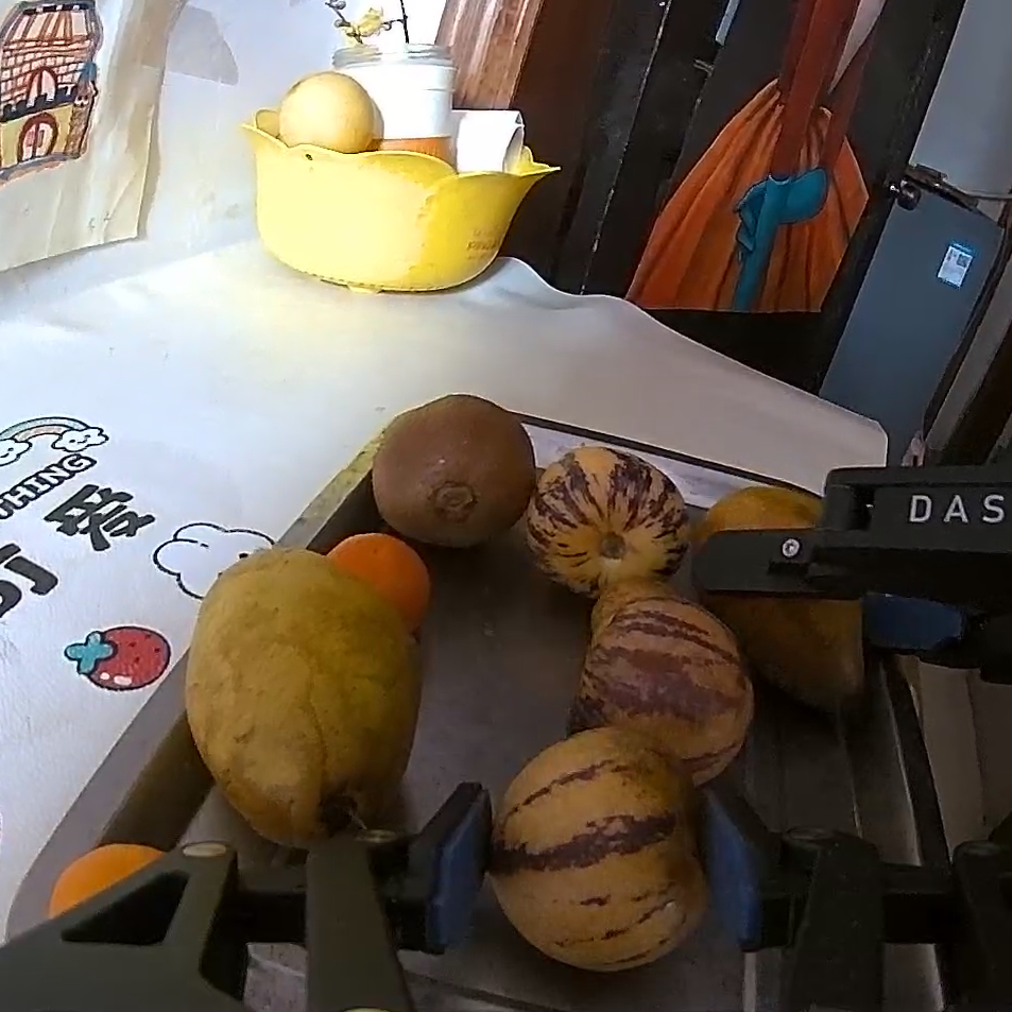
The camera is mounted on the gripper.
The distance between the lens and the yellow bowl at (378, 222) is 41 cm.
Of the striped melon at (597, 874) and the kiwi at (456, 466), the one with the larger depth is the kiwi.
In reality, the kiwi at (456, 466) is 5 cm wide.
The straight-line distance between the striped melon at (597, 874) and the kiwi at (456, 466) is 15 cm.
